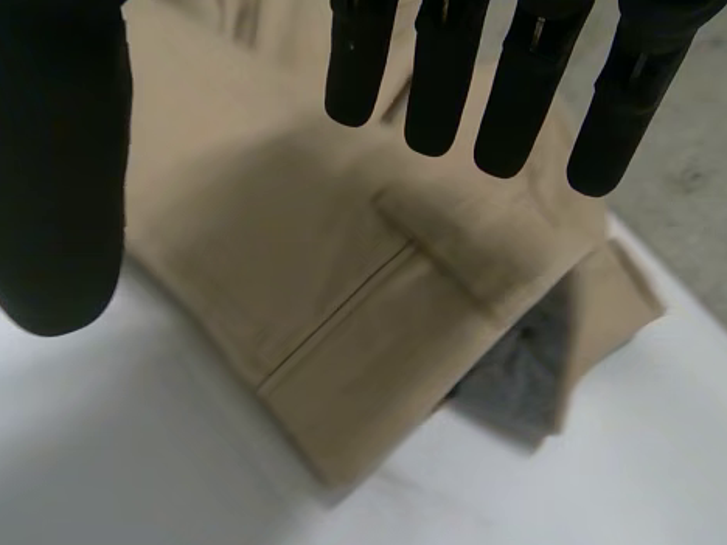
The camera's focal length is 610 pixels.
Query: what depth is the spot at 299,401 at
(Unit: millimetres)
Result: 188 millimeters
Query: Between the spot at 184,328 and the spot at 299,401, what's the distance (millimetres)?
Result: 48 millimeters
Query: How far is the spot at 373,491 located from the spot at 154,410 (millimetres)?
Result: 77 millimeters
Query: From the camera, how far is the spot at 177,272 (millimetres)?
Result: 203 millimeters
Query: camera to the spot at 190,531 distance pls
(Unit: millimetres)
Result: 159 millimeters
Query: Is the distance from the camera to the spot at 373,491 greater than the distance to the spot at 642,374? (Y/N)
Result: N
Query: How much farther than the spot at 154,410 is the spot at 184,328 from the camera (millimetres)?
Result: 27 millimeters
